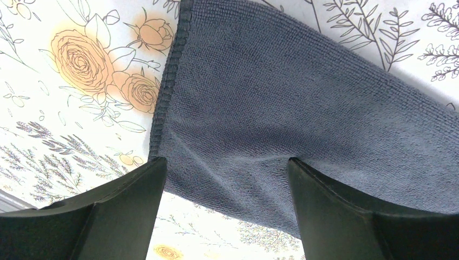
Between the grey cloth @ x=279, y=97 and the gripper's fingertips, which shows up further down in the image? In the image, the gripper's fingertips appear further down.
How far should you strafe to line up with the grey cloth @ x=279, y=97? It comes to 29 mm right.
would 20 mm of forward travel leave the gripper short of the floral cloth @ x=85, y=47 Yes
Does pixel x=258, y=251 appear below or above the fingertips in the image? In the image, pixel x=258, y=251 is below the fingertips.
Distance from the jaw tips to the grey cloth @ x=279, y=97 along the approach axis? About 13 mm.
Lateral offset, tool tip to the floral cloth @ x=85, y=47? Maybe 83 mm left.
